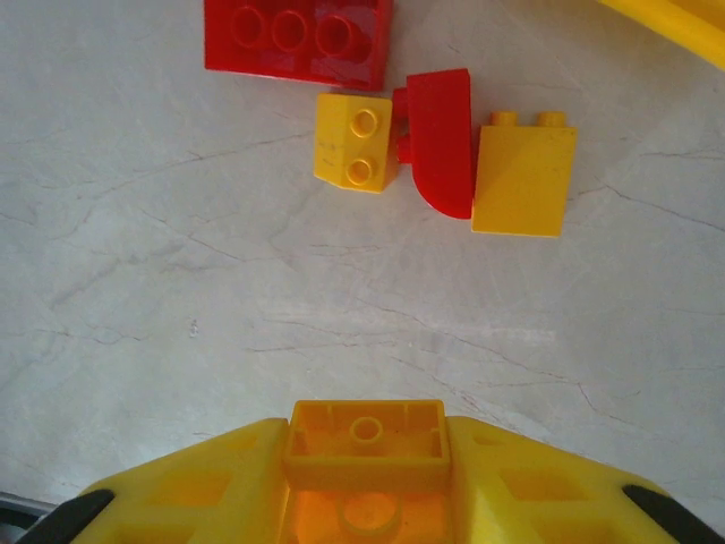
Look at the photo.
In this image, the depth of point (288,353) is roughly two hundred twenty-eight millimetres.
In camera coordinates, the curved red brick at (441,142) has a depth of one hundred forty-four millimetres.
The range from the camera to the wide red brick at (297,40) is one hundred fifty-four millimetres.
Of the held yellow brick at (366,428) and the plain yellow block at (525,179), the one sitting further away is the plain yellow block.
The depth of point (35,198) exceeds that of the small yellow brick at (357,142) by eighty millimetres.
